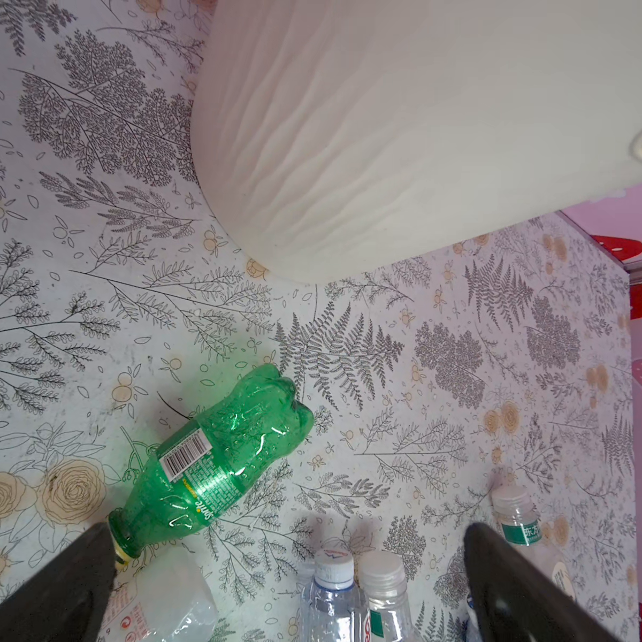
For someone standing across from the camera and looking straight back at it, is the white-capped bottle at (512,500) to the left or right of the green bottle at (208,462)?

left

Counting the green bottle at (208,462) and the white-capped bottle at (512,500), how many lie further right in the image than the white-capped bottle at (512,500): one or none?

none

